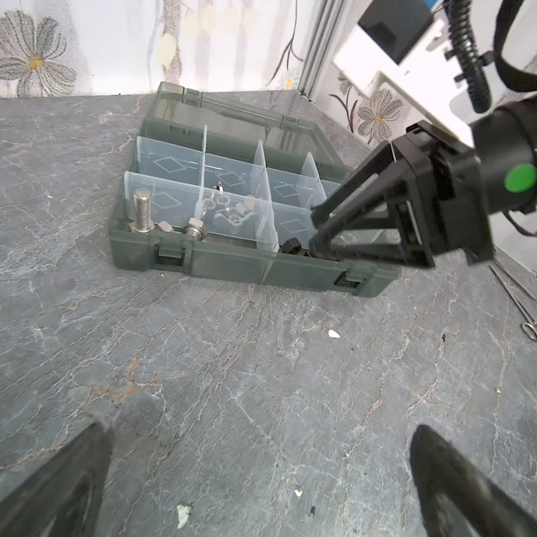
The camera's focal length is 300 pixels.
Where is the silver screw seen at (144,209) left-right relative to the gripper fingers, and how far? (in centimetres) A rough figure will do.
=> Left: 11 cm
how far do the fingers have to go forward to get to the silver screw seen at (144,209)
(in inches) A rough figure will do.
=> 8 in
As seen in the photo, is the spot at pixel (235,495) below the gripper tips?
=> Yes
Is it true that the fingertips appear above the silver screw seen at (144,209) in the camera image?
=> No
